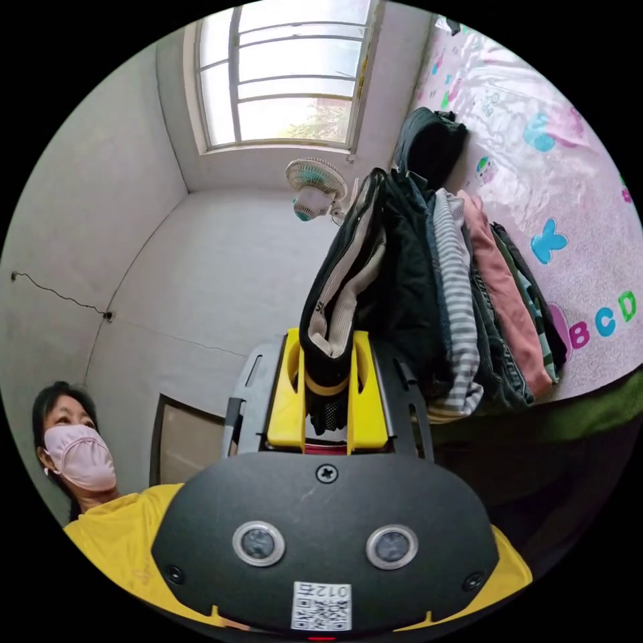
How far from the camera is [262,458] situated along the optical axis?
0.152 ft

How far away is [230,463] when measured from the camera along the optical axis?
0.145ft

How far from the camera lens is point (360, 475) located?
0.141ft

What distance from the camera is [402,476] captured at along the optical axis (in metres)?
0.042

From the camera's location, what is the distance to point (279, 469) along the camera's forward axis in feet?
0.145
